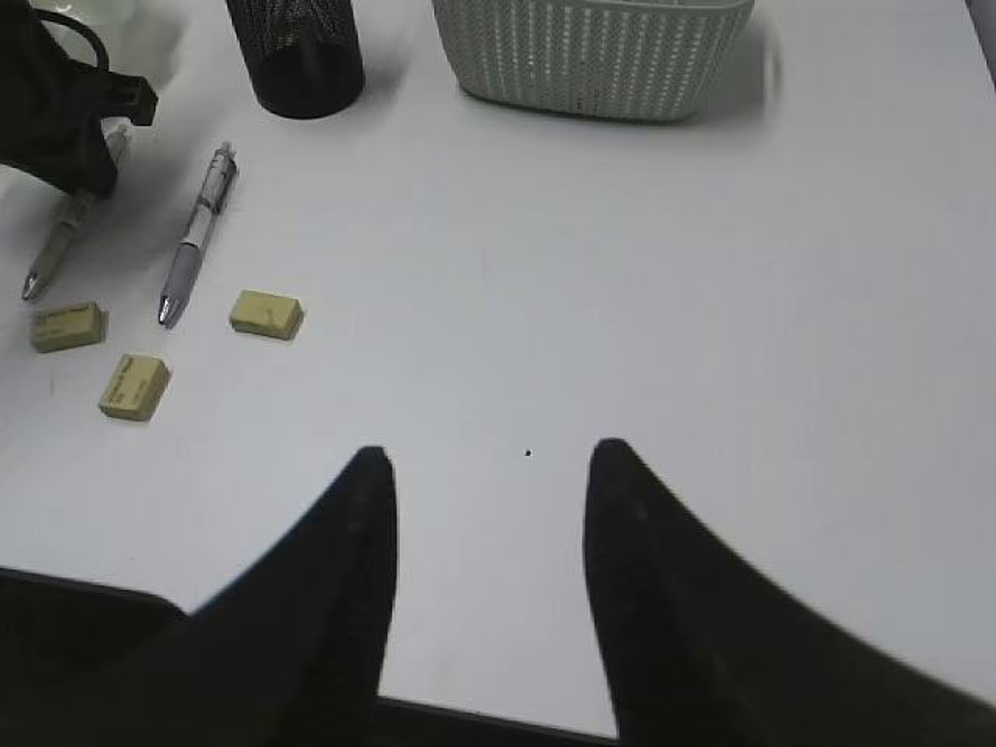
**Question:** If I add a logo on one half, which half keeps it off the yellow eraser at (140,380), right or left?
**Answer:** Right.

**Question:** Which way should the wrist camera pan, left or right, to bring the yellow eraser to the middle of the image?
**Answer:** Left.

